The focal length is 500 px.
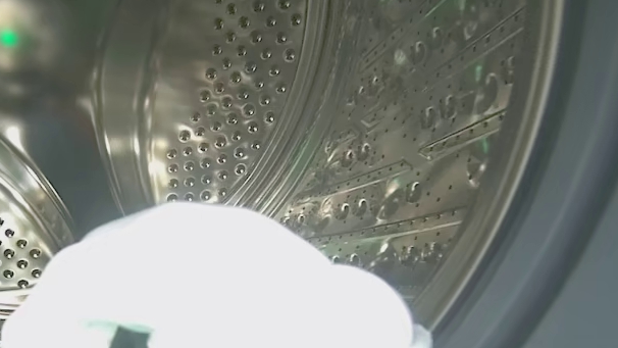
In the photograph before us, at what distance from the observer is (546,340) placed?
144mm

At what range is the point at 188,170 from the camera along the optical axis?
383 millimetres

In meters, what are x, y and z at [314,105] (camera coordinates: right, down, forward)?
(0.002, -0.049, 0.380)

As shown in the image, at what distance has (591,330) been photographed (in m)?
0.13

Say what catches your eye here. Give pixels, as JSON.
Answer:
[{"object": "clothes", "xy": [222, 305]}]

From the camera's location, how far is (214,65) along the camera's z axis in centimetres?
36.7

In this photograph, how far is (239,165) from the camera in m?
0.40

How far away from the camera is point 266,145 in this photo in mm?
394

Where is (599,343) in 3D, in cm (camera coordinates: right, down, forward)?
(6.6, 4.0, 13.1)

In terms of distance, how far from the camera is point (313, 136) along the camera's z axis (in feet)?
1.26

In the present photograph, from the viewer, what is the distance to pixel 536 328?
0.15 meters
